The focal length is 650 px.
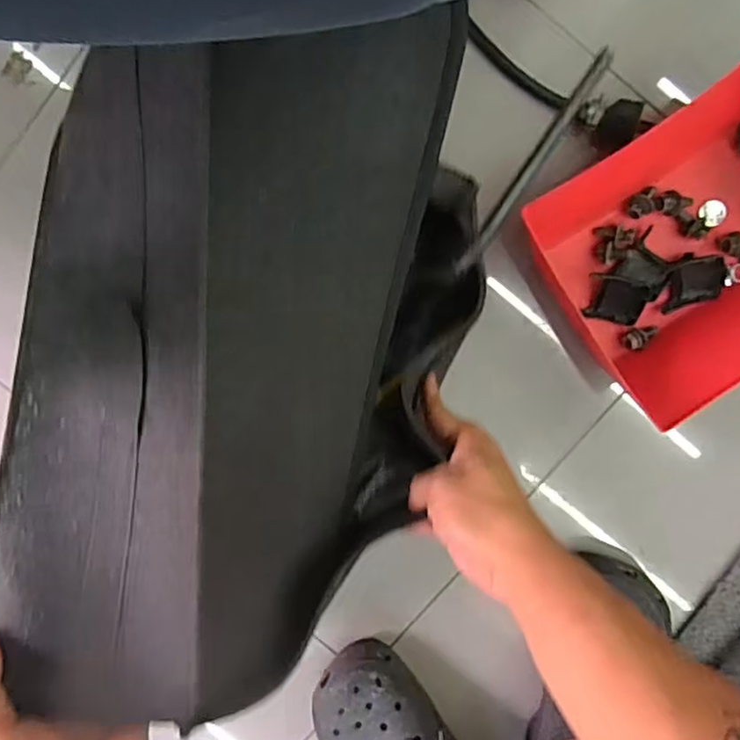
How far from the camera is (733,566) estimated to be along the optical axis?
0.638 m

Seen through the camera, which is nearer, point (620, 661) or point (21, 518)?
point (620, 661)

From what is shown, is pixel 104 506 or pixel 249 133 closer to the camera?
pixel 249 133

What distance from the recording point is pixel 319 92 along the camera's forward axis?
0.336m

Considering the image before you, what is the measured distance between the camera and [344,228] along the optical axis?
14.97 inches

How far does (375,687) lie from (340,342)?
386mm

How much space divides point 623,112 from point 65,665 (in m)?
0.603

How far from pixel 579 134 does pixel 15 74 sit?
53.7cm

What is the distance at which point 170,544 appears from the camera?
403mm

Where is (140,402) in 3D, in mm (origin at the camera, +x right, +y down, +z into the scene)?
(-140, 19, 394)

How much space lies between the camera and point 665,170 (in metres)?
0.571

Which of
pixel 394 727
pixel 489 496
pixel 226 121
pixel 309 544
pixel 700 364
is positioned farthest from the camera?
pixel 394 727

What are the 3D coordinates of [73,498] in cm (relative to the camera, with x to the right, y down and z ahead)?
(-19.3, 8.4, 42.2)

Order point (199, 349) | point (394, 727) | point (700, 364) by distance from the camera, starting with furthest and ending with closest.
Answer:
point (394, 727), point (700, 364), point (199, 349)

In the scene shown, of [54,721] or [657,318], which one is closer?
[54,721]

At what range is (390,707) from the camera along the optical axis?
24.80 inches

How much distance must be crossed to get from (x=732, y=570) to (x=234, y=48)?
63.6 cm

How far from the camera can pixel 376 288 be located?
0.410 meters

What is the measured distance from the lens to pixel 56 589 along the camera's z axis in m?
0.423

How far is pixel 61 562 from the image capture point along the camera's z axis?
423 mm

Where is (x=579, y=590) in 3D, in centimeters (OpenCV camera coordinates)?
(11.3, 11.9, 35.5)

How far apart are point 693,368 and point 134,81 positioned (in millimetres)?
482

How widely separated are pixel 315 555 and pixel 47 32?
370 millimetres
